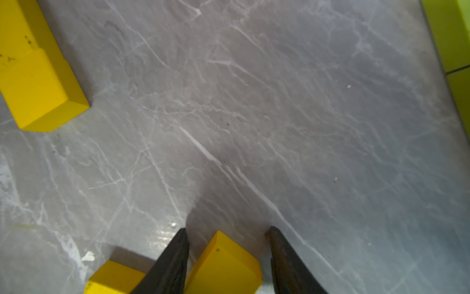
Q1. How far must I translate sideways so my jaws align with the yellow corner block near 115,279?
a. right 2.5 inches
b. left 2.5 inches
A1. b

Q2. Using the camera on the wrist, should the hand be nudged up or down to point right at the yellow corner block near 115,279?
a. up
b. down
A2. b

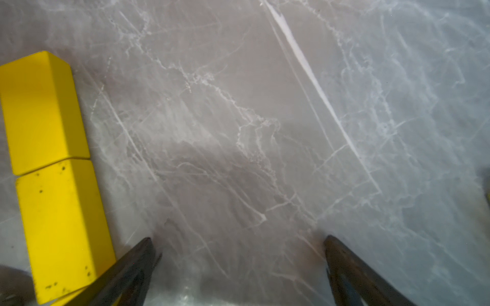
Q3. How far must I translate sideways so my jaws align with the yellow corner block near 70,250?
a. right 3.4 inches
b. left 3.4 inches
A3. b

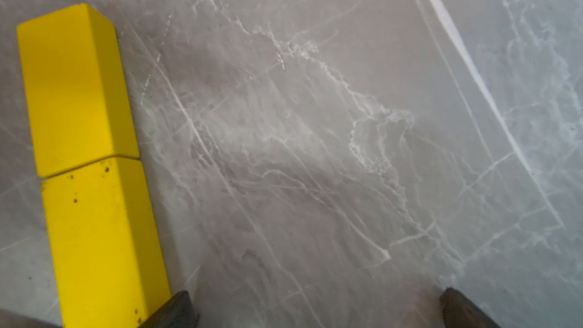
Q4. How far must I translate sideways so my jaws align with the yellow corner block near 76,95?
a. right 3.8 inches
b. left 3.8 inches
A4. b

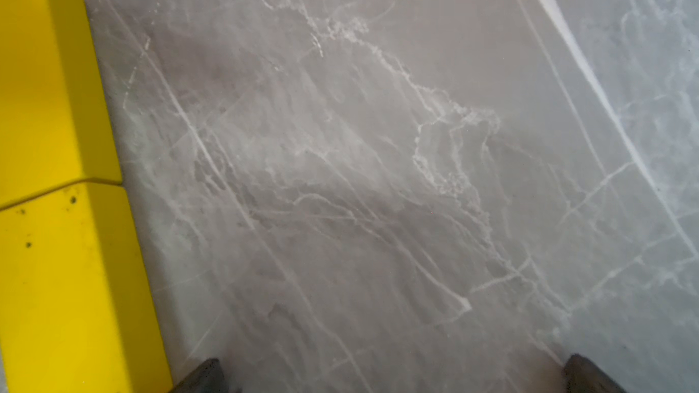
Q5. How far must I translate sideways so my jaws align with the yellow corner block near 87,371?
a. right 3.1 inches
b. left 3.1 inches
A5. b

